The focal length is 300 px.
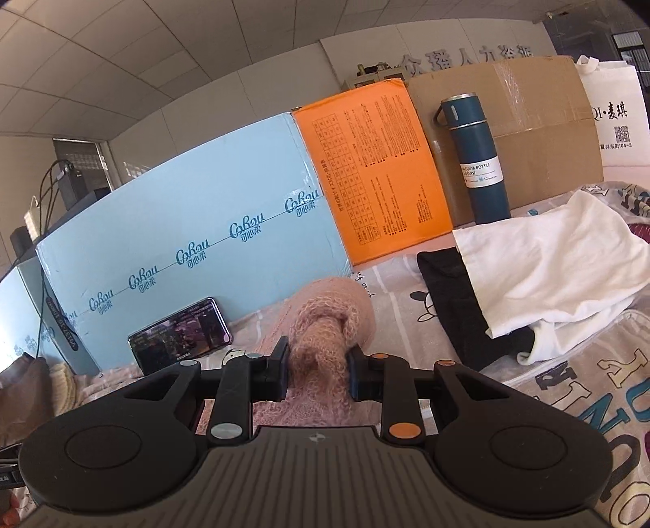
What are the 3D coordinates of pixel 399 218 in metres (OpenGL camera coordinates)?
(0.142, 0.089, -0.493)

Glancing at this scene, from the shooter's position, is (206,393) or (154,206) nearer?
(206,393)

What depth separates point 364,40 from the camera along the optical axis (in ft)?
10.522

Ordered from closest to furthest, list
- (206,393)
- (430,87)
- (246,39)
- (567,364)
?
(206,393)
(567,364)
(430,87)
(246,39)

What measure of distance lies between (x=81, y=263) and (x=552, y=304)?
56.9cm

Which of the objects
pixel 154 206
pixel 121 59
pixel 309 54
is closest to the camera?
pixel 154 206

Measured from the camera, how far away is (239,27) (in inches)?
88.21

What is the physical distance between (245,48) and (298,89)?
36.50 inches

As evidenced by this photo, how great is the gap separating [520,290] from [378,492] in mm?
243

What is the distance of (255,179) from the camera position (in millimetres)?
407

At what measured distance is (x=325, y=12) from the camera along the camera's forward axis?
8.029 feet

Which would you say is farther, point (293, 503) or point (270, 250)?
point (270, 250)

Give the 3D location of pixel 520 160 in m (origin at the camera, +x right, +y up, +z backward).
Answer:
(0.375, 0.202, -0.434)

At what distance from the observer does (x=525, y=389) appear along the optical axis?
156mm

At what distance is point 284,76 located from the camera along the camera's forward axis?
3378 millimetres

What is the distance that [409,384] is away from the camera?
0.078 metres

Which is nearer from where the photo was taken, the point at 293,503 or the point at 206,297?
the point at 293,503

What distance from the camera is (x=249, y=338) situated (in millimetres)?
411

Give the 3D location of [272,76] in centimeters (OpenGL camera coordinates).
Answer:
(-55.4, 254.9, -337.1)

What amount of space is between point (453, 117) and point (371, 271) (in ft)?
0.870

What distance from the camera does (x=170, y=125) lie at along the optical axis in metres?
3.440

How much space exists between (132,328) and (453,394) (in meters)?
0.464

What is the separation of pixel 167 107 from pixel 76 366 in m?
4.117
